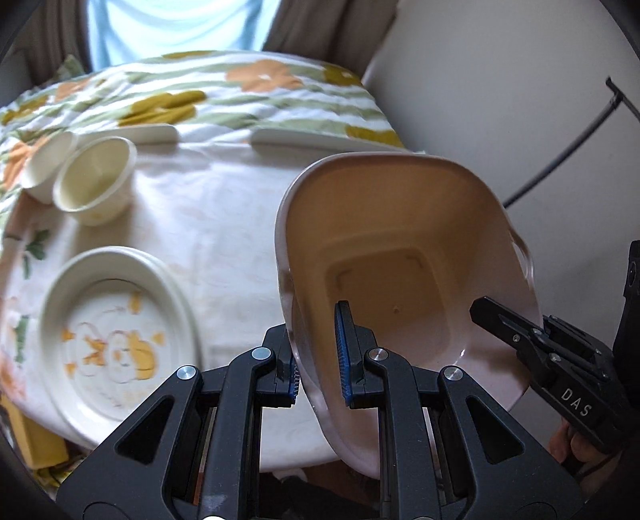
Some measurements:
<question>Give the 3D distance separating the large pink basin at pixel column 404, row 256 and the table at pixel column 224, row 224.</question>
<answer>Just about 7.5 inches.</answer>
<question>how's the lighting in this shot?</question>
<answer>Mostly soft daylight from the window at the top, with the near side a bit dimmer.</answer>
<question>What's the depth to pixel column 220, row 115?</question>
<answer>It's 22.8 inches away.</answer>
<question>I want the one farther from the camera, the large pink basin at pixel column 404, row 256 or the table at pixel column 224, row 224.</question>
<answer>The more distant is the table.</answer>
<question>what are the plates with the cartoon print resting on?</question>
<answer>the cloth-covered table</answer>
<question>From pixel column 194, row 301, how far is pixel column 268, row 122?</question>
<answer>It's about 23.9 inches.</answer>
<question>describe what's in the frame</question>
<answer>Black gripper jaws are at a pinkish plastic basin beside a cloth-covered table with white bowls and plates, with a striped floral bedspread and a curtained window behind.</answer>
